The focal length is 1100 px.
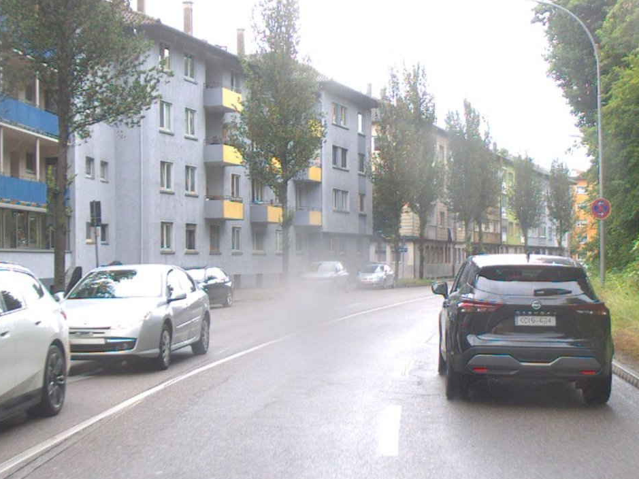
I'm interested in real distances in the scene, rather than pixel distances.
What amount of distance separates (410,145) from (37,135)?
138 ft

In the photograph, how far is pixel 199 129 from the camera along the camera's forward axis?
55344 millimetres

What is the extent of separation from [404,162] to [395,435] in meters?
61.7

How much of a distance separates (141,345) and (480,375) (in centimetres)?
556

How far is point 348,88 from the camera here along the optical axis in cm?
7933

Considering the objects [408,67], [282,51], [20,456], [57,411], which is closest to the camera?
[20,456]

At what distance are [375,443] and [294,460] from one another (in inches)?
43.0

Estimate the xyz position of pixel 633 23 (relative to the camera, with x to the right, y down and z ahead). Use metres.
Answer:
(13.01, -8.51, 45.63)

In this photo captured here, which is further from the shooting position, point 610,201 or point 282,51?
point 282,51

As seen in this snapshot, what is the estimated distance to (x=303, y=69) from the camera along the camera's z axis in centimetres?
5122

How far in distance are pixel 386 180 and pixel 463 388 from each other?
2346 inches

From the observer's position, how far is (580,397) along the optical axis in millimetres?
11245

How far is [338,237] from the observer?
2879 inches

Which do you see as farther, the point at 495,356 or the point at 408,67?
the point at 408,67

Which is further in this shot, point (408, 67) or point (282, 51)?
point (408, 67)

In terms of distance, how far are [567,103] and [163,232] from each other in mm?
27980

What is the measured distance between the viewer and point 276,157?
51201 mm

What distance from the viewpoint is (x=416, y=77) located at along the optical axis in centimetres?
7949

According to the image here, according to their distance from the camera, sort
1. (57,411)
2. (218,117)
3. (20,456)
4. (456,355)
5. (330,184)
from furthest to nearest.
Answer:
1. (330,184)
2. (218,117)
3. (456,355)
4. (57,411)
5. (20,456)

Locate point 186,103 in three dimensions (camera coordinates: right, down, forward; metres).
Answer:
(-6.53, -6.34, 53.87)

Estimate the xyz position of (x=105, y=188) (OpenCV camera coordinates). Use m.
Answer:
(-9.47, -2.17, 48.67)

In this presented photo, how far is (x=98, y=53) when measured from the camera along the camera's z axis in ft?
92.6

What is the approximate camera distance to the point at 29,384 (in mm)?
10105
